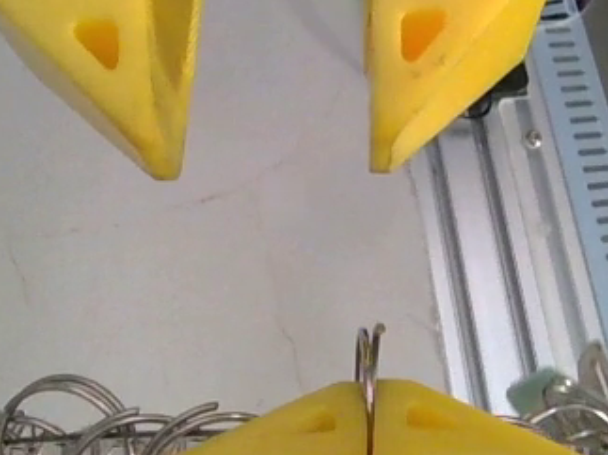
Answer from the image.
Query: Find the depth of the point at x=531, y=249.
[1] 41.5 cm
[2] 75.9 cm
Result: [1] 41.5 cm
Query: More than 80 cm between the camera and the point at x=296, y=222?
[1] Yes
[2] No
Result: [2] No
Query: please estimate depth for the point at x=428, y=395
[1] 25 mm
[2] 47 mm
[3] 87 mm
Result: [3] 87 mm
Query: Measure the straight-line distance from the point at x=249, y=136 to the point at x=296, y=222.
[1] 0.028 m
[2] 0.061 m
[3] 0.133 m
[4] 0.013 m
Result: [2] 0.061 m
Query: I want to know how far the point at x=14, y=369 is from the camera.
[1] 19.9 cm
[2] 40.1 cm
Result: [2] 40.1 cm
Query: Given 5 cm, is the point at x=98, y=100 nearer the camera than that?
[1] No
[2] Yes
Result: [1] No
